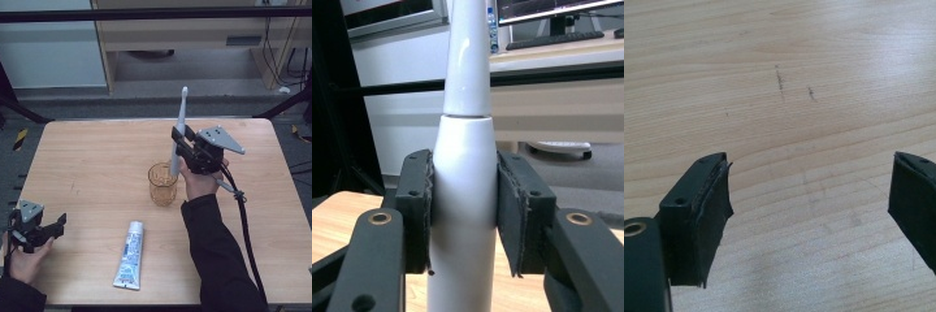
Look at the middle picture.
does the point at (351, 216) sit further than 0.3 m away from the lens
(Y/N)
Y.
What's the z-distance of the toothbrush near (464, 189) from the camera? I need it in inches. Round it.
4
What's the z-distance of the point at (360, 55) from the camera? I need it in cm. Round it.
145
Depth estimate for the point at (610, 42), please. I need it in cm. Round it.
111
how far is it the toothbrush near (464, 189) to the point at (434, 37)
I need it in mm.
1342
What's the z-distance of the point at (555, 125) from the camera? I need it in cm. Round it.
131
